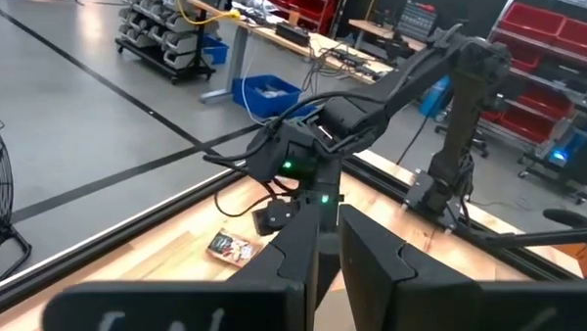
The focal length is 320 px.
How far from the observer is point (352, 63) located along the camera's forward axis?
2.11 m

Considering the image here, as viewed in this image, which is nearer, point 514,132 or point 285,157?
point 285,157

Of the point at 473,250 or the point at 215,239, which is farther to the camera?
the point at 473,250

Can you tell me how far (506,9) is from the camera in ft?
11.86

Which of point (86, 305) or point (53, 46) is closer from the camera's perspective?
point (86, 305)

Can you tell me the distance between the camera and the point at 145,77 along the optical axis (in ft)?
9.82

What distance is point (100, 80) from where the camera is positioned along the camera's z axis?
2.72m

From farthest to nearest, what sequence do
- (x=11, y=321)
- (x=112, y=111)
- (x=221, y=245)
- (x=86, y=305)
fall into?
(x=112, y=111), (x=221, y=245), (x=11, y=321), (x=86, y=305)

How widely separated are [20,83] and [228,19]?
5.273 feet

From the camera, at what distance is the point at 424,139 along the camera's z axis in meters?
3.54

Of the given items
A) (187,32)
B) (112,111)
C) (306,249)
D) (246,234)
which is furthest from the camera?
(187,32)

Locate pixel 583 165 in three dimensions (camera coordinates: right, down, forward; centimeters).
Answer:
(302.4, 0.6, 320.4)

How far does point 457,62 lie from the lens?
0.45 metres

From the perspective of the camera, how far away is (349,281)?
0.289ft

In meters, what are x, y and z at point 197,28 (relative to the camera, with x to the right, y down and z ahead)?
(-0.891, -1.263, 2.937)

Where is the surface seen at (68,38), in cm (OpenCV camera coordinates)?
(-229.8, -129.7, 325.8)

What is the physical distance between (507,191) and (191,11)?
3.32m

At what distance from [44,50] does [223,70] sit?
1648 mm

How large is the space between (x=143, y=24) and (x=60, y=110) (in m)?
1.23

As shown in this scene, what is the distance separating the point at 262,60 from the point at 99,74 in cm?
181.8

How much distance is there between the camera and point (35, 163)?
175.1 cm

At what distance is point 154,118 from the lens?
2451 mm

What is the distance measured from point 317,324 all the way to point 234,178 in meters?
0.33
